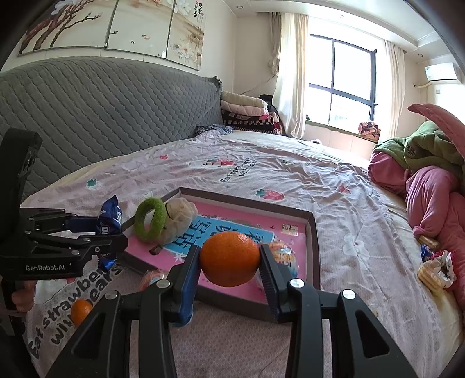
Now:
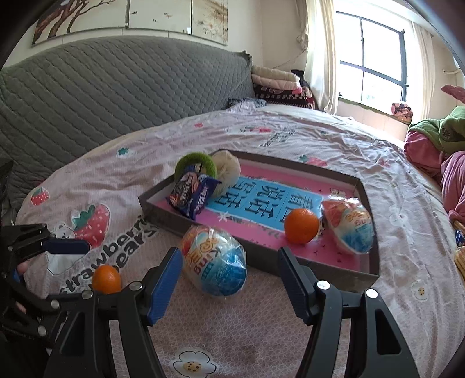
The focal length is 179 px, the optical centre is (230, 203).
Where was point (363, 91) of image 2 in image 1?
[331, 112]
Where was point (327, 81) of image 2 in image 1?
[295, 105]
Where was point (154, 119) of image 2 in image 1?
[122, 148]
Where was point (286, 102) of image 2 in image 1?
[253, 128]
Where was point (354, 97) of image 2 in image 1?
[322, 119]
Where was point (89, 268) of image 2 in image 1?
[67, 301]
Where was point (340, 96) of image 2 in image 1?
[307, 119]
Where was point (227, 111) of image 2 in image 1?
[193, 141]
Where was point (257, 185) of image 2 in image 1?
[212, 224]
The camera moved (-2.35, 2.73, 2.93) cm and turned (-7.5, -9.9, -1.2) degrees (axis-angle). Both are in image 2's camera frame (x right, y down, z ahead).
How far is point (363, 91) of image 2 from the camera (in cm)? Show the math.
Same point in image 1: (331, 112)
Lens distortion: too large to triangulate
Depth ≈ 202.4 cm
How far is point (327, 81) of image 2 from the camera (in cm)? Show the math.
Same point in image 1: (295, 105)
Lens distortion: too large to triangulate
Depth ≈ 175.9 cm
